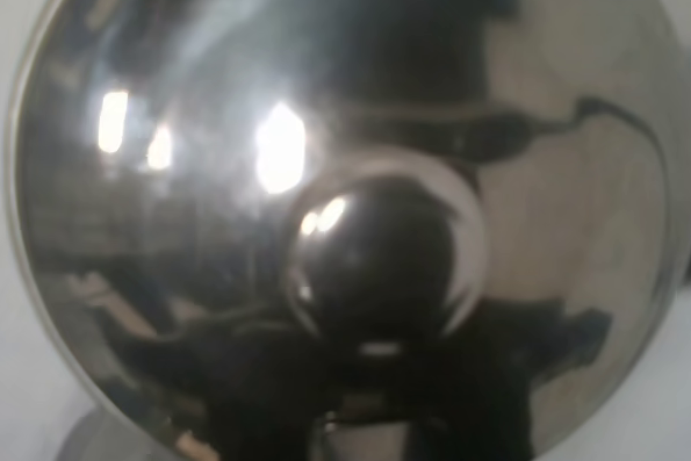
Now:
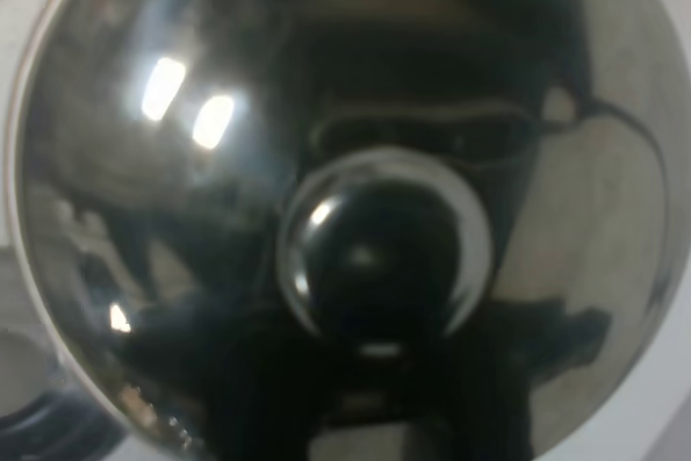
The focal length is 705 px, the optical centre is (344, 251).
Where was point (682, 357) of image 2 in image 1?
out of view
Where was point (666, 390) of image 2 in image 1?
out of view
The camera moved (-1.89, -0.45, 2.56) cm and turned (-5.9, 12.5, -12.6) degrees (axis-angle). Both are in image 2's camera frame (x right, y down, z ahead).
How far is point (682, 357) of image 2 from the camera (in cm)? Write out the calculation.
In image 1: out of view, so can't triangulate
Estimated depth ~ 37.5 cm
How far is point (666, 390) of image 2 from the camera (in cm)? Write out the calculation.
In image 1: out of view, so can't triangulate
Estimated depth ~ 38.5 cm
